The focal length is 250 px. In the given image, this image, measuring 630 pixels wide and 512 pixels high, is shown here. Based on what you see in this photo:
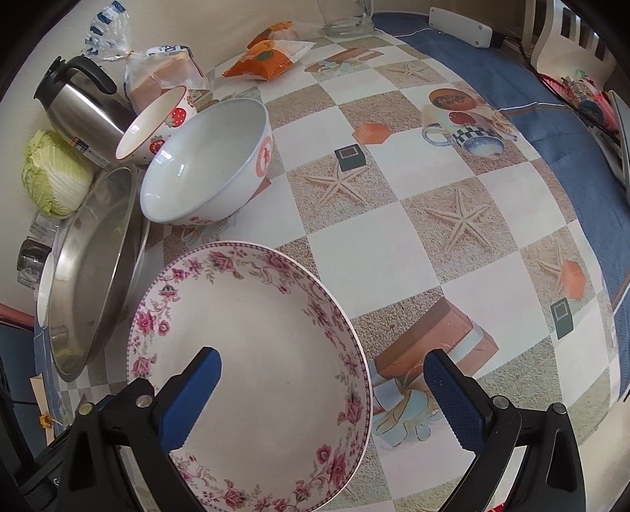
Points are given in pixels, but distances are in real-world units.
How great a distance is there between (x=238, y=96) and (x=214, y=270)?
24.3 centimetres

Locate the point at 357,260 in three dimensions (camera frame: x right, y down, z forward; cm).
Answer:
(2.6, 0.2, 14.6)

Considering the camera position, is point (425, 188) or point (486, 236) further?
point (425, 188)

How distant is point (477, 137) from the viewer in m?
0.15

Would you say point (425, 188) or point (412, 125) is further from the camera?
point (412, 125)

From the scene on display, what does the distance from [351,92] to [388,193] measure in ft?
0.43

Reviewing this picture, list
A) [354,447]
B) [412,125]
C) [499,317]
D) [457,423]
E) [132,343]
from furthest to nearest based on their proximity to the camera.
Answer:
[412,125] > [132,343] > [499,317] > [354,447] > [457,423]

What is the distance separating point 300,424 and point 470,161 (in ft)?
0.70

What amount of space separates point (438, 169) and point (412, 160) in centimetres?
2.0

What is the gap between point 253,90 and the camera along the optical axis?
0.829ft

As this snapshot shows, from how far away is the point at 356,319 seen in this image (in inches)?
5.31

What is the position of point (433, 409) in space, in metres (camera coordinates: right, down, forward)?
(0.067, 0.084, 0.105)

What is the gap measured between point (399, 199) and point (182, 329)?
0.586 ft

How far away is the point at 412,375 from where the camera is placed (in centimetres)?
11.6

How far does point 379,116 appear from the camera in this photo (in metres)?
0.18

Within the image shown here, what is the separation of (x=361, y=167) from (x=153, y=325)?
19.6 centimetres

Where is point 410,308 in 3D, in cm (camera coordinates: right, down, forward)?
(5.4, 2.9, 12.9)

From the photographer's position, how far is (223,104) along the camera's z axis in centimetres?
16.4

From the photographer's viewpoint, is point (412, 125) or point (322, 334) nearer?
point (322, 334)

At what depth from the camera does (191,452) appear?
0.387 feet

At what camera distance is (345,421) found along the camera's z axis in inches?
4.05

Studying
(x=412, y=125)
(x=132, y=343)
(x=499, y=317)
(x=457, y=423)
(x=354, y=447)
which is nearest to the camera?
(x=457, y=423)

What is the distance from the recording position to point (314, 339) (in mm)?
128
